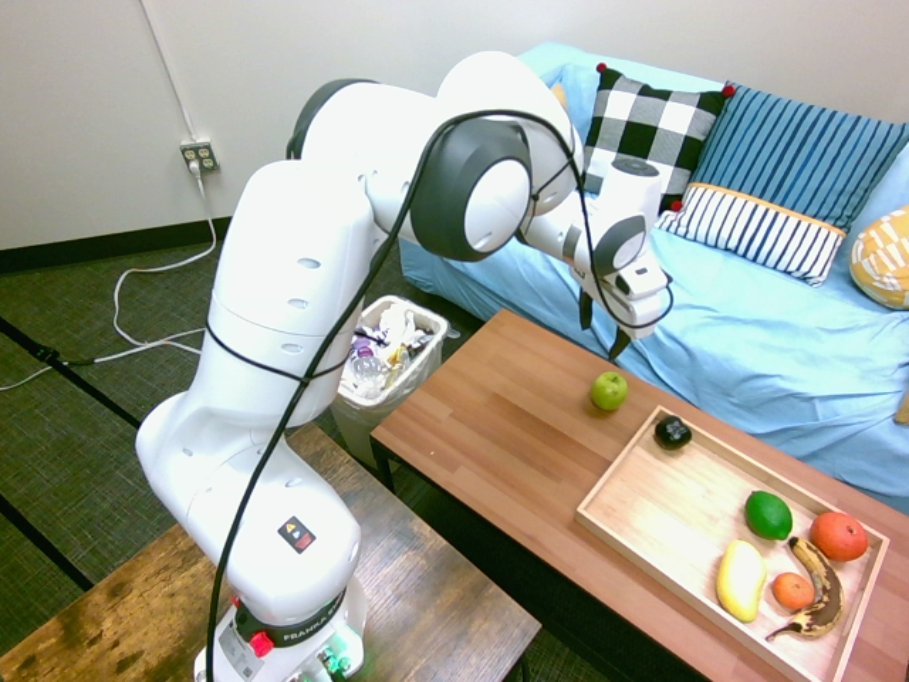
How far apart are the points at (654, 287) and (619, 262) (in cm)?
10.1
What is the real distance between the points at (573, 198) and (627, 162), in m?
0.092
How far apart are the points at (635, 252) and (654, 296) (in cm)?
10.1
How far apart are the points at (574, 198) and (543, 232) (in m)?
0.063
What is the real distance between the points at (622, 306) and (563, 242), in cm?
18.3
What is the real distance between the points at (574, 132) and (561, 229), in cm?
22.9
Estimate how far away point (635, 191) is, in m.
0.762
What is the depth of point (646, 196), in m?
0.773
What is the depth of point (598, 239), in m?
0.742
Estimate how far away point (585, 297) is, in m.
1.009
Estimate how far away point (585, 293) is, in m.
1.005
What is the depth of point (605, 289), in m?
0.925
